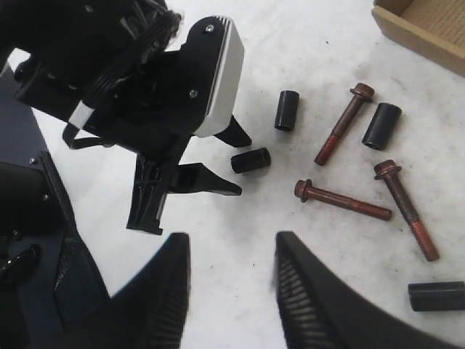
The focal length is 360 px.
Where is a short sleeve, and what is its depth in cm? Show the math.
Pixel: (251, 160)
Edge pixels: (231, 166), (270, 155)
Size in the image = √((270 - 231)² + (166 - 155)²) = 41 px
Actual size ≈ 3.7 cm
Distance = focal length × actual size / size in the image = 360 × 3.7 / 41 = 32.5 cm
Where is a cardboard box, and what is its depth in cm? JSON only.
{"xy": [414, 33], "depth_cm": 25.0}
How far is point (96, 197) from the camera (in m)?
0.44
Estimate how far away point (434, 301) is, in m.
0.23
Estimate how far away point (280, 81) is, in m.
0.34
